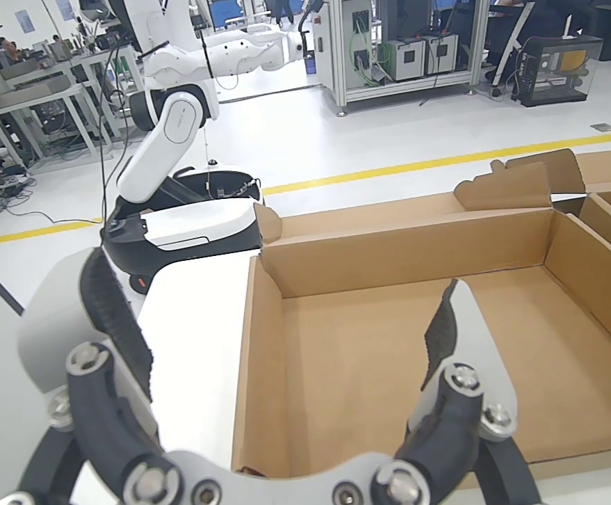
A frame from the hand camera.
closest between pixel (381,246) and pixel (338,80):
pixel (381,246)
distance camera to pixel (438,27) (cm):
320
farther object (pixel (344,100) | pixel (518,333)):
pixel (344,100)
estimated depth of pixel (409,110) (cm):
288
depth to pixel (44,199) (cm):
253
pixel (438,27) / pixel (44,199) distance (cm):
386
